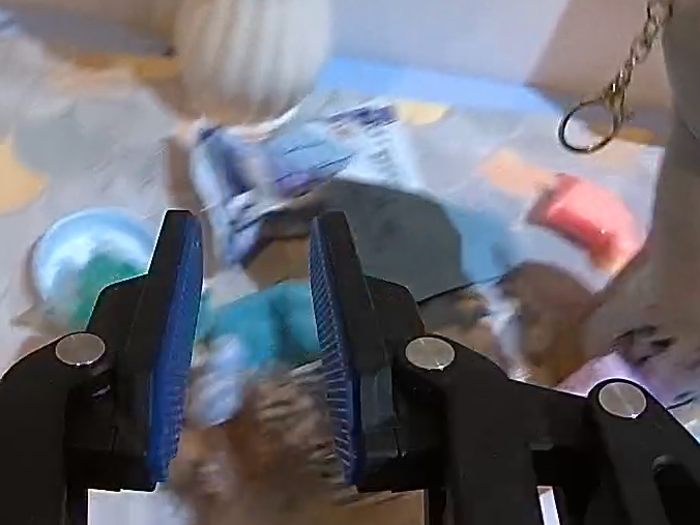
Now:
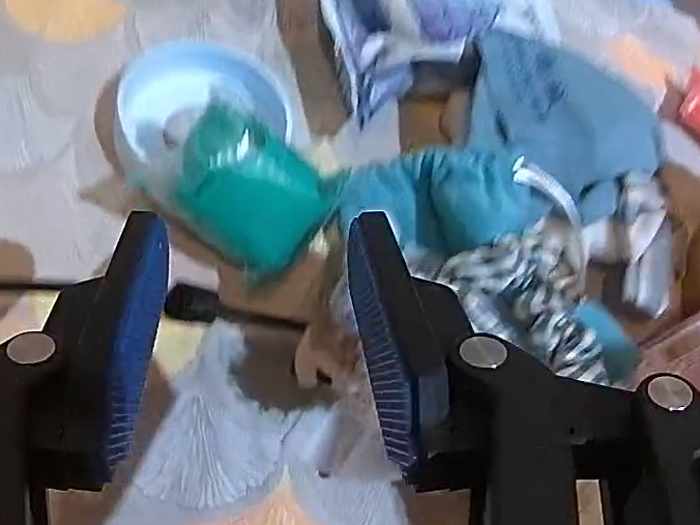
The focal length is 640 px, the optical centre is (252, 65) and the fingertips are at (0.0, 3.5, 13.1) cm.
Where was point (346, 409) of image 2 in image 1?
[214, 488]
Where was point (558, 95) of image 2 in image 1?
[393, 230]
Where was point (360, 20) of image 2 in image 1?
[228, 181]
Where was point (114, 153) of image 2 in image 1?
[36, 298]
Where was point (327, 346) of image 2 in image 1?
[196, 439]
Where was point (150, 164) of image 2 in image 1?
[61, 308]
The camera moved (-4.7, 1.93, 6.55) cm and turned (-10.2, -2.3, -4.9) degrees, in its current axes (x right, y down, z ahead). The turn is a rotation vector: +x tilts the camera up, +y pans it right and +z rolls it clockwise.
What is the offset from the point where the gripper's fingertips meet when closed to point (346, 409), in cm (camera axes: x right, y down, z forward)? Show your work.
Match in image 1: (214, 488)
Lens distortion: too large to triangulate
Depth by eye ≈ 19.4 cm
Right of the camera ≈ 3.2 cm
Down from the camera ≈ 11.7 cm
Offset = (right, down, depth) - fingertips = (3.2, 11.7, 19.4) - (0.0, 3.5, 13.1) = (3.2, 8.2, 6.3) cm
If I closed now, would that point be between the fingertips? no
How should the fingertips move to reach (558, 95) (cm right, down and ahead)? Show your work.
Match in image 1: (393, 230)
Lens distortion: too large to triangulate
Depth by eye ≈ 23.2 cm
Right of the camera ≈ 12.1 cm
Down from the camera ≈ 1.2 cm
Offset = (right, down, depth) - fingertips = (12.1, 1.2, 23.2) - (0.0, 3.5, 13.1) = (12.1, -2.3, 10.1) cm
If I closed now, would that point be between the fingertips? no
